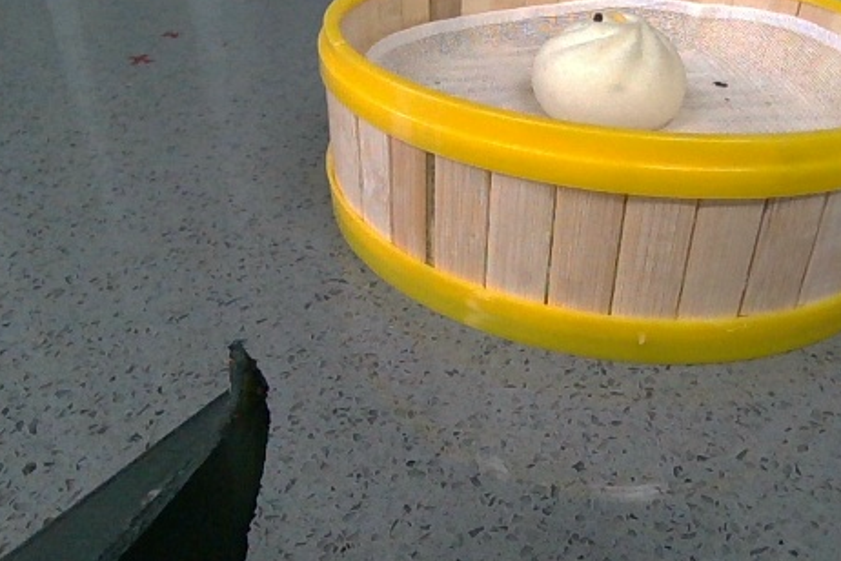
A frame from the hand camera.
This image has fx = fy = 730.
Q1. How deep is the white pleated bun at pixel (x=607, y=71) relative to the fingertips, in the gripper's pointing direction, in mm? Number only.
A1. 175

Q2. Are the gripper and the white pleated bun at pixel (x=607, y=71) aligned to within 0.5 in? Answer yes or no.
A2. no

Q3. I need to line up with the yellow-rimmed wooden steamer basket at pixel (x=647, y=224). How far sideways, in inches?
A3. right 1.1

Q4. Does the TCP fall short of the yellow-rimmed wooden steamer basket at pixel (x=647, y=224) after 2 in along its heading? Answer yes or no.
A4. yes

